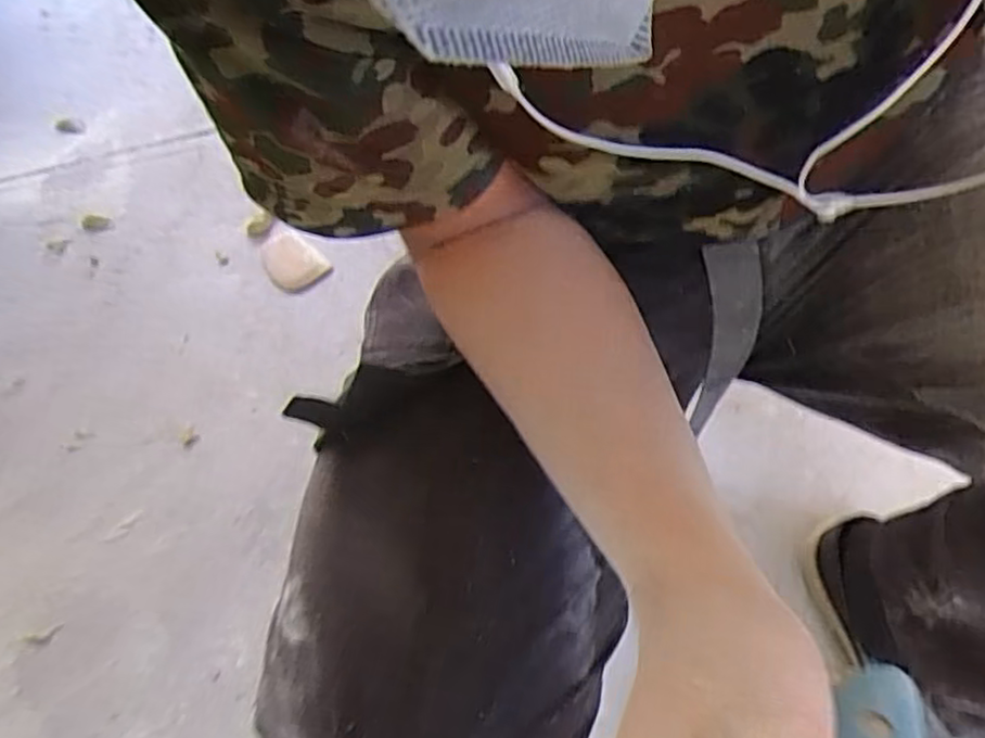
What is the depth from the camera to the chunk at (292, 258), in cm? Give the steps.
Opposite edges: (268, 238), (315, 284)
True span across the view ≈ 8.3 cm
Span in the image = √((315 - 268)² + (284 - 238)²) = 66 px
Focal length ≈ 740 px
Distance from the camera = focal length × true span / span in the image = 740 × 8.3 / 66 = 93.1 cm
